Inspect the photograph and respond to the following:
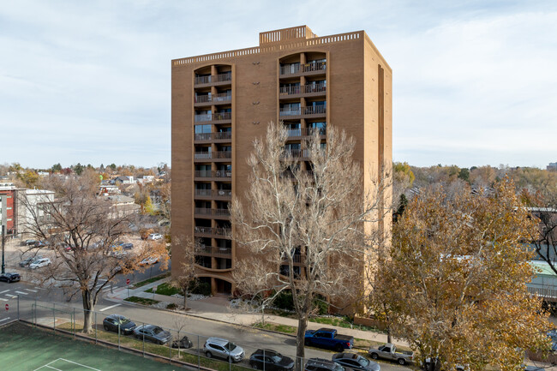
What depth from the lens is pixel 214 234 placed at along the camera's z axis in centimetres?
3450

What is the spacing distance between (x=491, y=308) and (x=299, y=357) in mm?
10252

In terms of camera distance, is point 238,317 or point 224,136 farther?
point 224,136

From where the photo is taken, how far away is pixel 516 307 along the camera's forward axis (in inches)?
501

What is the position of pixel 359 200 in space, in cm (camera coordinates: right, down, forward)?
(623, 112, 2698)

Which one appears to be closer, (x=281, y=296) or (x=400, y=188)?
(x=400, y=188)

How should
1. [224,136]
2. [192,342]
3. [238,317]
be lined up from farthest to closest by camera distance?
[224,136]
[238,317]
[192,342]

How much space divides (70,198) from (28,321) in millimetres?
11642

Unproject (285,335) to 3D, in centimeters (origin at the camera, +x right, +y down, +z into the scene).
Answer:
(54, 1116, 2611)

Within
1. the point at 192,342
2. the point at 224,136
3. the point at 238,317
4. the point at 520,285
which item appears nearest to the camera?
the point at 520,285

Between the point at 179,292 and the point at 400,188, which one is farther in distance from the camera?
the point at 179,292

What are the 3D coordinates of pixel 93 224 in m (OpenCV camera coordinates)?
(-13.27, 2.77, 25.22)

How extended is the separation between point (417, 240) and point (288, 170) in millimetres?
18180

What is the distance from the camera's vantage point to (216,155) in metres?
35.2

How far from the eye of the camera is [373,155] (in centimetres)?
3272

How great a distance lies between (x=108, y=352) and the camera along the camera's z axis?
2289 centimetres

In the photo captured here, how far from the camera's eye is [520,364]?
13109 mm

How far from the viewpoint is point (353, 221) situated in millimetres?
21359

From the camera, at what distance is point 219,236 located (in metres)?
34.2

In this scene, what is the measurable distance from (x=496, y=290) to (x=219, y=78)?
30.0m

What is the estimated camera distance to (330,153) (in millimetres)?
22625

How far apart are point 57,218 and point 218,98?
703 inches

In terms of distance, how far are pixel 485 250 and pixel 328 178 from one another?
1070cm
